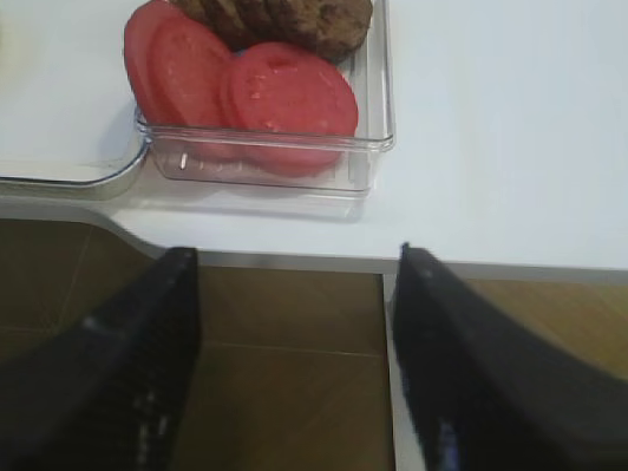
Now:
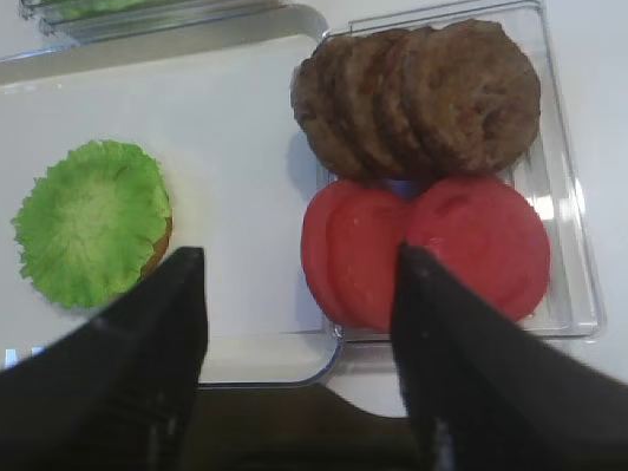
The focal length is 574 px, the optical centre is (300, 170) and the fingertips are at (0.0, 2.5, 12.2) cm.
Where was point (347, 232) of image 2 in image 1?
[173, 40]
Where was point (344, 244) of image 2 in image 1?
[169, 43]
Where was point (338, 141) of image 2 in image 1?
out of view
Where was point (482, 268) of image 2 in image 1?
[296, 114]
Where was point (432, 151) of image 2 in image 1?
[272, 6]
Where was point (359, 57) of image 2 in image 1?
out of view
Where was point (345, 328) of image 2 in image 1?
[152, 118]
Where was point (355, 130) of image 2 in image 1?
out of view
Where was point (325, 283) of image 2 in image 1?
[143, 65]
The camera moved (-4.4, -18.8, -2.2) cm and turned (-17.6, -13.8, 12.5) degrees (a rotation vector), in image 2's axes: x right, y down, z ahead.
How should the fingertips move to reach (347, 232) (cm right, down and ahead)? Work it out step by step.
Same point in image 1: (173, 40)
Lens distortion: small
With the camera's turn undone = (173, 40) rotated by (17.6, 13.8, -12.5) degrees = (259, -138)
Disparity in y = -138 - 232 = -370 px
Pixels from centre = -138 - 170 = -308 px
Depth = (focal length * move down - pixels from centre * move ahead) / disparity = (574 * (-18.8) - (-308) * (-2.2)) / (-370) = (-10791.2 - 677.6) / (-370) = -11468.8 / (-370) = 31.0 cm
Right of the camera = (x - centre x) * depth / focal length = (347 - 300) * 31.0 / 574 = 2.5 cm
Down from the camera = (y - centre y) * depth / focal length = (232 - 170) * 31.0 / 574 = 3.3 cm
Offset = (right, down, depth) - fingertips = (2.5, 3.3, 31.0) - (0.0, 2.5, 12.2) = (2.5, 0.8, 18.8) cm
Would the fingertips close on that exact spot? no
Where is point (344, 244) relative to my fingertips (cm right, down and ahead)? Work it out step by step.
Same point in image 1: (169, 43)
Lens distortion: small
With the camera's turn undone = (169, 43) rotated by (17.6, 13.8, -12.5) degrees = (256, -133)
Disparity in y = -133 - 244 = -377 px
Pixels from centre = -133 - 170 = -303 px
Depth = (focal length * move down - pixels from centre * move ahead) / disparity = (574 * (-18.8) - (-303) * (-2.2)) / (-377) = (-10791.2 - 666.6) / (-377) = -11457.8 / (-377) = 30.4 cm
Right of the camera = (x - centre x) * depth / focal length = (344 - 300) * 30.4 / 574 = 2.3 cm
Down from the camera = (y - centre y) * depth / focal length = (244 - 170) * 30.4 / 574 = 3.9 cm
Offset = (right, down, depth) - fingertips = (2.3, 3.9, 30.4) - (0.0, 2.5, 12.2) = (2.3, 1.4, 18.2) cm
Would the fingertips close on that exact spot? no
